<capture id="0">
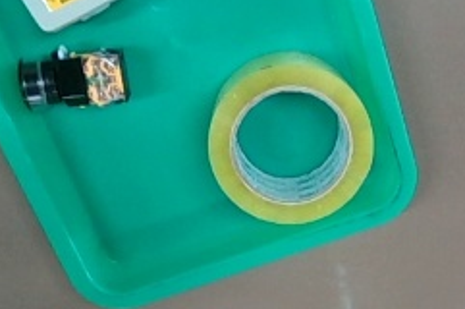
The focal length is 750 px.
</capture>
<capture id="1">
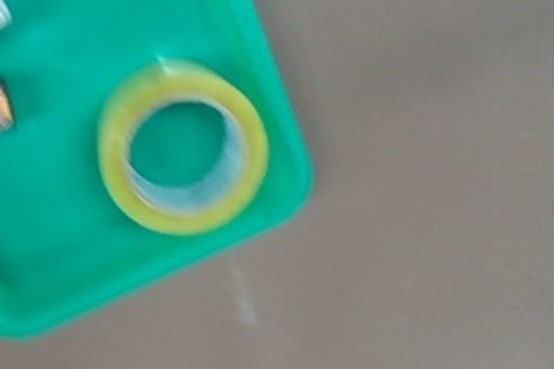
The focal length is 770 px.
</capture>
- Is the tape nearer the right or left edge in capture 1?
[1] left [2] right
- [1]
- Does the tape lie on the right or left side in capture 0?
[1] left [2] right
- [2]
